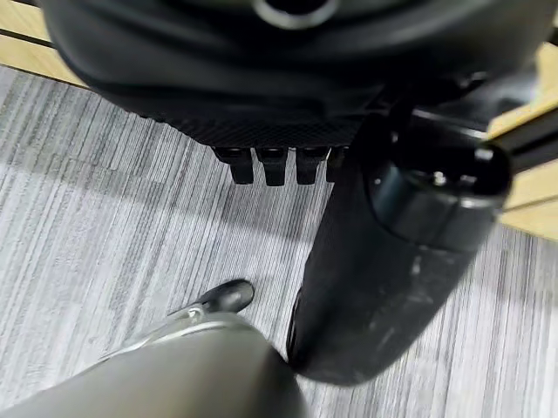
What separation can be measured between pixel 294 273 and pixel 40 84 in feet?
2.324

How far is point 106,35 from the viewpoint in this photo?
42 millimetres

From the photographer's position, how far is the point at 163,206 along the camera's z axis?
23.27 inches

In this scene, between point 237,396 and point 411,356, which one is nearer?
point 237,396

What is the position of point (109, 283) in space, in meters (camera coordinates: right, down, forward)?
(-0.384, 0.132, 0.556)

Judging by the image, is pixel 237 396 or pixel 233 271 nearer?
pixel 237 396

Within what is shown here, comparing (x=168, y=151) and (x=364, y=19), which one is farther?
(x=168, y=151)

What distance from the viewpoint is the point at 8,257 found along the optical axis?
532 mm

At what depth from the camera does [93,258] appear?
55.8 centimetres

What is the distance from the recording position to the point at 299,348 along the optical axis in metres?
0.078

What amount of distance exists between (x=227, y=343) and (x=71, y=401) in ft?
0.162

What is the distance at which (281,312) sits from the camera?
1.979ft

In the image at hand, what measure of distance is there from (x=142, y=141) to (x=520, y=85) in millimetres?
690

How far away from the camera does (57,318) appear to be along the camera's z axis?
534mm

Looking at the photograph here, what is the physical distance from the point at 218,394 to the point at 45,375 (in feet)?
2.256

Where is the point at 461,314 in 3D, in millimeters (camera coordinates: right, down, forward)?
(440, 246, 696)

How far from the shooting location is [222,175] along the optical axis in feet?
2.031

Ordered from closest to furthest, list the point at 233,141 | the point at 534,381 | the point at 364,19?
1. the point at 364,19
2. the point at 233,141
3. the point at 534,381

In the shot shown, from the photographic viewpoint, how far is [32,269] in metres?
0.537

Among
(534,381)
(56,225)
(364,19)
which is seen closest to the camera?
(364,19)

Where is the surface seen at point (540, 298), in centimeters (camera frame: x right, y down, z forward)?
(69.3, 21.7, 74.1)

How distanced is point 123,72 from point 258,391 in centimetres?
9.5

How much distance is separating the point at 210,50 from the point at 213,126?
28mm
